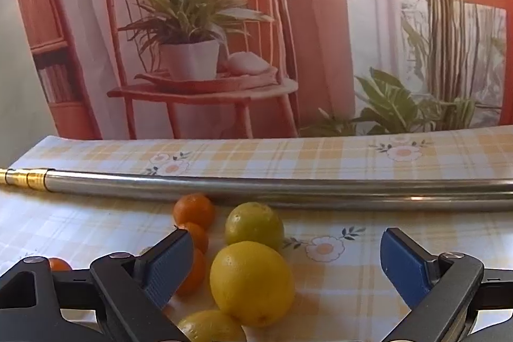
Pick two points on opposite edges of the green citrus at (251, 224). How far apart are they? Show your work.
Real span ≈ 4.6 cm
Edges: (225, 221), (283, 228)
Span in pixels = √((283 − 225)² + (228 − 221)²) = 58 px
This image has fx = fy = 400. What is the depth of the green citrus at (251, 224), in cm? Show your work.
Depth = focal length × real span / span in pixels = 400 × 4.6 / 58 = 31.7 cm
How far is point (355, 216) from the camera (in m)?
0.343
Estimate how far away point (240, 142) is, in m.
0.514
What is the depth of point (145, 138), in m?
0.946
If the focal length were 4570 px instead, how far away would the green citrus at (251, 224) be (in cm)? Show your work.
Depth = focal length × real span / span in pixels = 4570 × 4.6 / 58 = 362.4 cm
